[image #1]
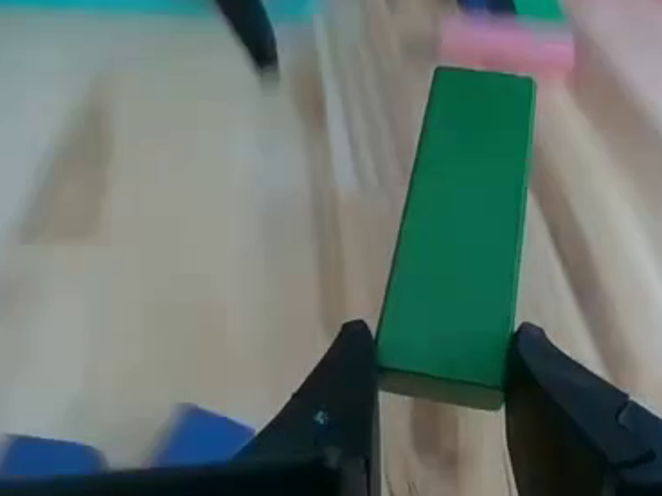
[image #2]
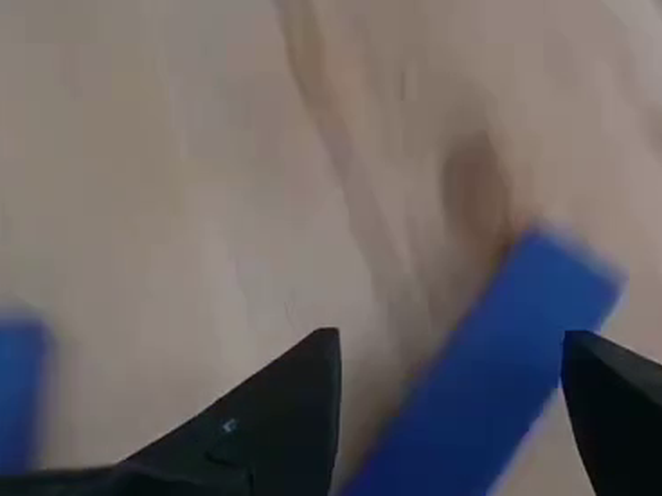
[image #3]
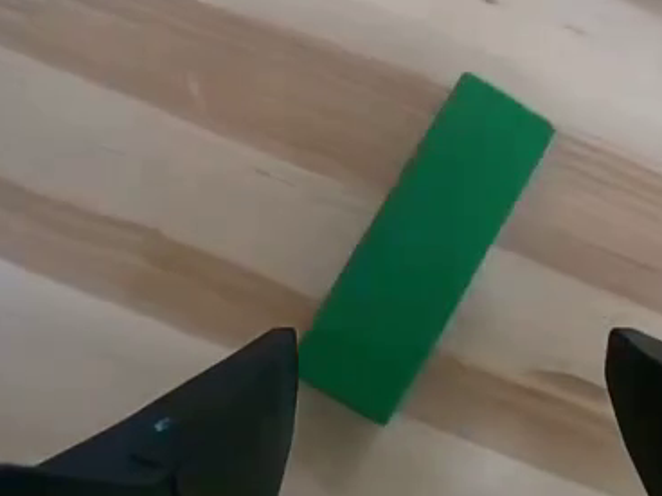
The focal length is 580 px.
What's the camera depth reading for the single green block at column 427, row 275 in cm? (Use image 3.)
12.9

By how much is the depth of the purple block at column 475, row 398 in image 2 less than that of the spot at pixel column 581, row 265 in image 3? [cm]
2.1

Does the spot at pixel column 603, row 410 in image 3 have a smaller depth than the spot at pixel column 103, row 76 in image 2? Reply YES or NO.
YES.

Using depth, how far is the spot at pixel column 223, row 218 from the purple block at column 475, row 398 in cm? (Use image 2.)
7.2

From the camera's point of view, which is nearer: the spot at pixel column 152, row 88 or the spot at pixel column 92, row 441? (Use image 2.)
spot at pixel column 92, row 441

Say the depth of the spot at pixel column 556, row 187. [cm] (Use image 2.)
13.4

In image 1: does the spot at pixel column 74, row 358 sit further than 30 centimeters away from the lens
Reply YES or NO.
NO.

